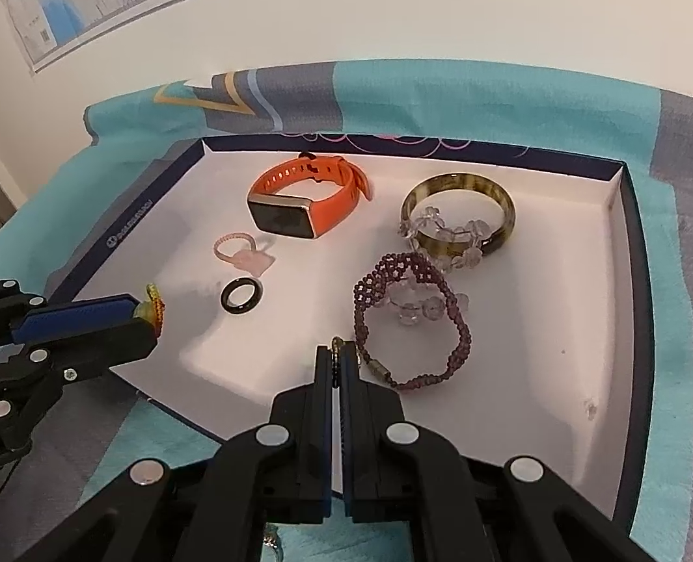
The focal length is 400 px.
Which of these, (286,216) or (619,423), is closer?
(619,423)

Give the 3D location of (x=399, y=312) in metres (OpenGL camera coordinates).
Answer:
(0.024, -0.014, -0.178)

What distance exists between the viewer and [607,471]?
108 millimetres

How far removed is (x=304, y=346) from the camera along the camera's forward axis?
0.180 metres

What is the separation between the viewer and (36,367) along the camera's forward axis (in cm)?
10.1

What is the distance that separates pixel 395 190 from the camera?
23.4 cm

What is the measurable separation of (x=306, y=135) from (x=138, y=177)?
192mm

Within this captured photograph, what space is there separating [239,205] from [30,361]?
18.2 centimetres

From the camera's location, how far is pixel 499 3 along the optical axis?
21.0 cm

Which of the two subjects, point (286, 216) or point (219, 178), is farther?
point (219, 178)

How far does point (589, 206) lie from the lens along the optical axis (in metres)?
0.193

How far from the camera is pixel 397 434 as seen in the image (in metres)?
0.079

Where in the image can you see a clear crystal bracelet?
[437, 229]

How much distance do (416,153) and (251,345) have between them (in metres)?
0.143

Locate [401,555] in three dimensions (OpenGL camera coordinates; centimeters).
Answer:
(2.0, -9.6, -11.5)

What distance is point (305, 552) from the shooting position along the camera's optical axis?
0.399 ft

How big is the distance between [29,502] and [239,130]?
14.66 inches

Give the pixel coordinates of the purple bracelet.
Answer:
(411, 323)

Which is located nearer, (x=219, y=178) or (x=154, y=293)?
(x=154, y=293)
